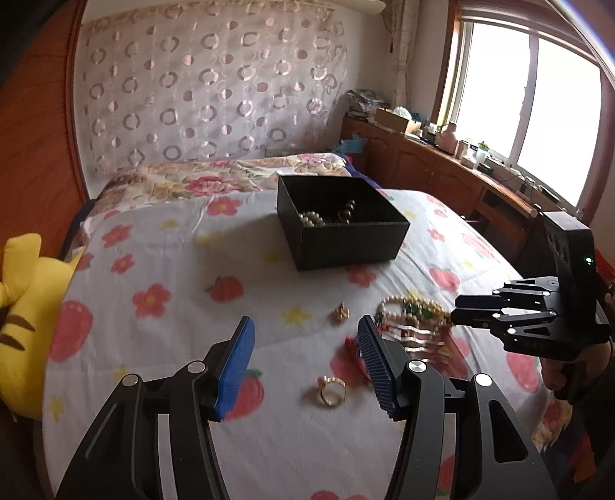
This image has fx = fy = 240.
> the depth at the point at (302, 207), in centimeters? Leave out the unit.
32.7
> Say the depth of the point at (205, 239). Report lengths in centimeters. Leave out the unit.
27.1
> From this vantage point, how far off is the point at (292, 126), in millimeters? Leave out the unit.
1854
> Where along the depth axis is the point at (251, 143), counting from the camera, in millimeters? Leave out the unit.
1842
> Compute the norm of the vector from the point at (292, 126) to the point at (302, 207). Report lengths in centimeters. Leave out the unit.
190.1
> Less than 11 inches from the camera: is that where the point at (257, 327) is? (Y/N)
Y
